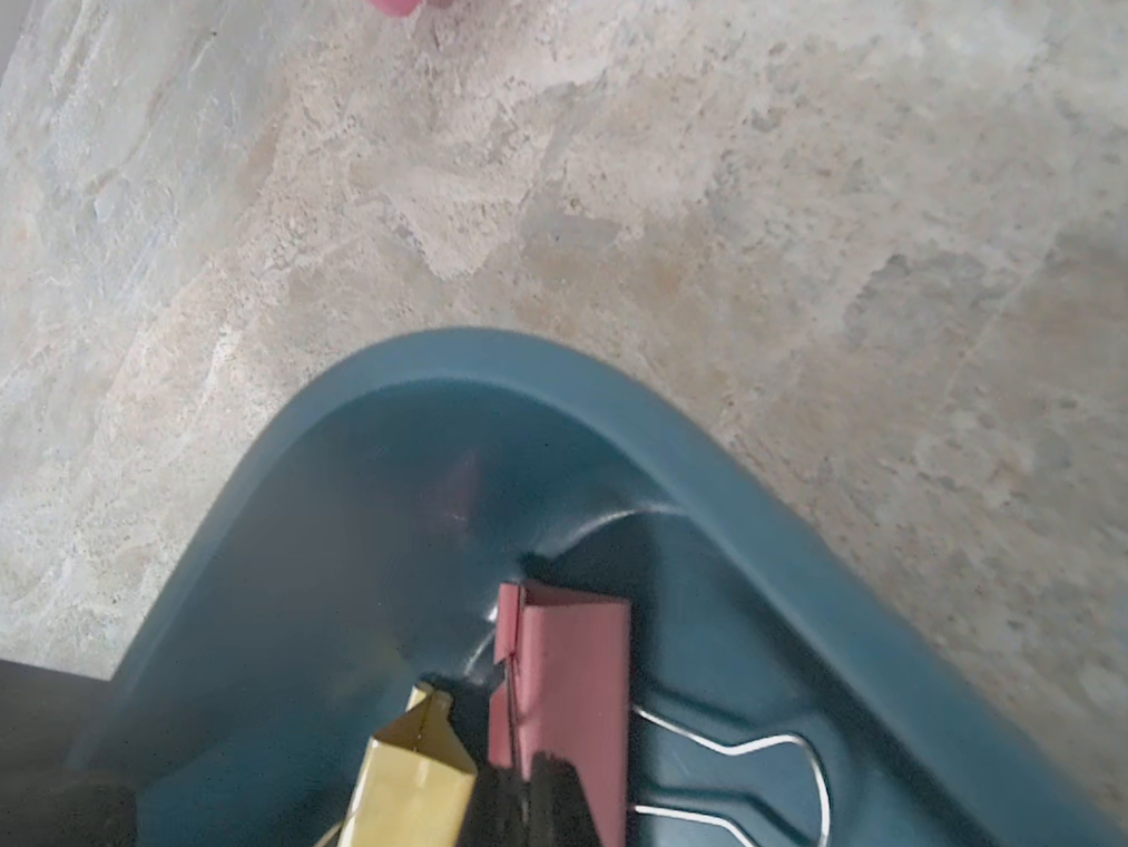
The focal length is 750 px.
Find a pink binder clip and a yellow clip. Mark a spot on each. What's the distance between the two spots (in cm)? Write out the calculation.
Pink binder clip: at (557, 628), depth ≈ 12.0 cm
Yellow clip: at (415, 771), depth ≈ 13.0 cm
Offset in the image plane ≈ 3.5 cm
Depth offset = 13.0 - 12.0 = 1.0 cm
Distance = √(offset in the image plane² + depth offset²) = √(3.5² + 1.0²) = 3.6 cm
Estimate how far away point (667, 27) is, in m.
0.15
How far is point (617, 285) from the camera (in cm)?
14.9
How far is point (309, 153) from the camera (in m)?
0.22
